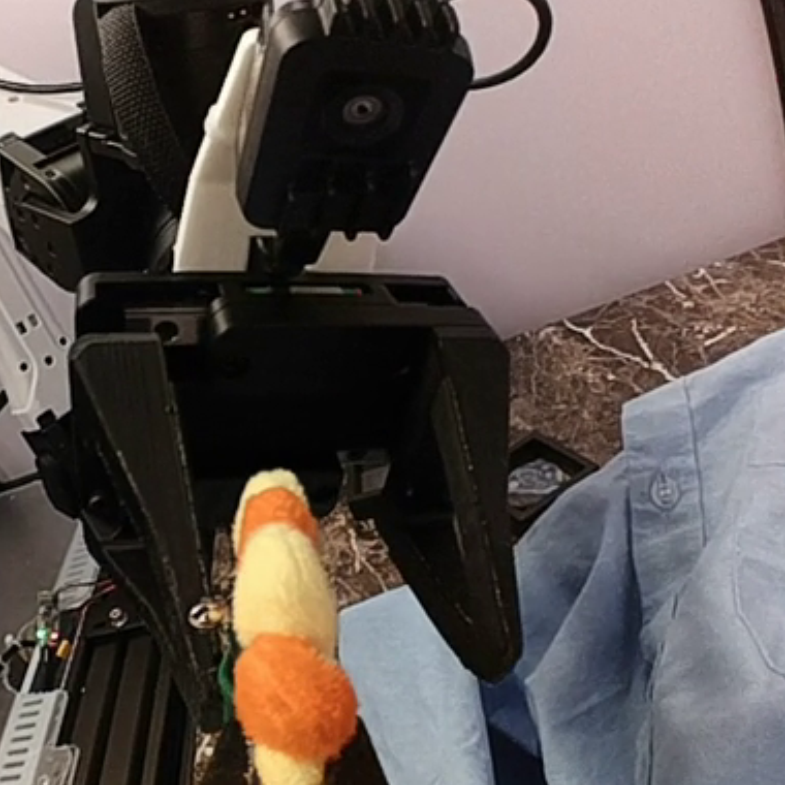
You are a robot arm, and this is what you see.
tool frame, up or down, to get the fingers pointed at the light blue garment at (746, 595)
down

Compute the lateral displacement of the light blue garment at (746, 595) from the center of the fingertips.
13.5 centimeters right

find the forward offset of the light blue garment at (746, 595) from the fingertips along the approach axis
7.0 centimeters

